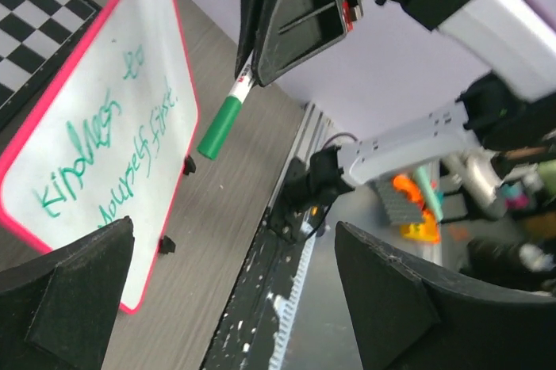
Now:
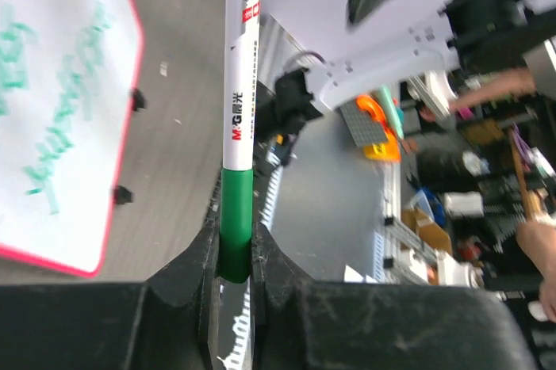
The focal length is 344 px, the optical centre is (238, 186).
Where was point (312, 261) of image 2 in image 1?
[343, 335]
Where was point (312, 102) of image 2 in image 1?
[342, 176]
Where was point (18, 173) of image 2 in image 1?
[93, 209]
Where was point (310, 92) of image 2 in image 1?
[340, 166]
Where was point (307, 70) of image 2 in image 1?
[339, 148]
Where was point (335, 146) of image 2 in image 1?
[371, 224]
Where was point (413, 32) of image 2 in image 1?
[433, 117]
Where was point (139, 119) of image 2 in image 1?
[189, 181]
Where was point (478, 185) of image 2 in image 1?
[544, 283]
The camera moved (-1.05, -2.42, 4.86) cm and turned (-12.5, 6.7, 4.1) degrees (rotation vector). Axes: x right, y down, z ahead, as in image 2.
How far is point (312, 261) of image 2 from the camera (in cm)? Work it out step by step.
Match in image 1: (343, 335)
Lens distortion: small
With the camera's turn undone = (343, 335) rotated by (12.5, -6.7, -4.1) degrees = (302, 244)
Shift in y = 244 − 261 = -17 px
Pixels from centre = 244 − 186 = 58 px
Depth = (focal length × move down − pixels from centre × move ahead) ÷ shift = (344 × (-2.42) − 58 × 4.86) ÷ (-17) = (-832.48 − 281.88) ÷ (-17) = -1114.36 ÷ (-17) = 65.6 cm
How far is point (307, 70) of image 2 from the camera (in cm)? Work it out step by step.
Match in image 1: (339, 148)
Lens distortion: small
With the camera's turn undone = (339, 148) rotated by (12.5, -6.7, -4.1) degrees = (295, 65)
Shift in x = 295 − 307 = -12 px
Pixels from centre = 295 − 238 = 57 px
Depth = (focal length × move right − pixels from centre × move ahead) ÷ shift = (344 × (-1.05) − 57 × 4.86) ÷ (-12) = (-361.2 − 277.02) ÷ (-12) = -638.22 ÷ (-12) = 53.2 cm
